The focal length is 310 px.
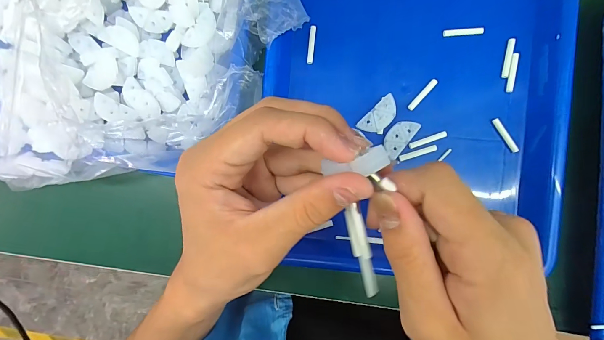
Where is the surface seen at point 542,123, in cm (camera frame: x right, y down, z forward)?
(20.1, -3.8, 26.0)

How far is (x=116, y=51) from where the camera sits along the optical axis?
281mm

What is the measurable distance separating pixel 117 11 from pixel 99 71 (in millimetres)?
63

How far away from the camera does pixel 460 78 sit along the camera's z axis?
10.96 inches

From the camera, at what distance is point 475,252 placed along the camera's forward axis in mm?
127

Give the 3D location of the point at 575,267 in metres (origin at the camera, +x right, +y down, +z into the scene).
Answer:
(0.234, 0.084, 0.268)

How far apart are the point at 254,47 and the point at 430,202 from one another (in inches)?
8.07

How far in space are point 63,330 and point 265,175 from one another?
1250mm

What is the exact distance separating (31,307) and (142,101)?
117.0 cm

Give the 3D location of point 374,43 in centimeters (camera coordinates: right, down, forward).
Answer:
(6.7, -11.6, 28.8)

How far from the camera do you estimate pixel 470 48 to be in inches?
10.97

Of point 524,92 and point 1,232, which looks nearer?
point 524,92

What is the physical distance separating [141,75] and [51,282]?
109.4cm

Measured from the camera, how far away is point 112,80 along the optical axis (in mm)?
284

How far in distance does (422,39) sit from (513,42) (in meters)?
0.076

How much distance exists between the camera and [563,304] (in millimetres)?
275

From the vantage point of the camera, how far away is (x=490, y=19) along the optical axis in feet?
0.897

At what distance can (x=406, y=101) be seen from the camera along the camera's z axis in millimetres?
283

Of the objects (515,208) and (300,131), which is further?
(515,208)

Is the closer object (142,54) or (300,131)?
(300,131)

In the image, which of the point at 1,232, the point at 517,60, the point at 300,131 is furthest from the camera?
the point at 1,232

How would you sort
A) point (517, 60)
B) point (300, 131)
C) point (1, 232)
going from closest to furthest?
point (300, 131) < point (517, 60) < point (1, 232)

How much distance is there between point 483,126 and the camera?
0.278 metres
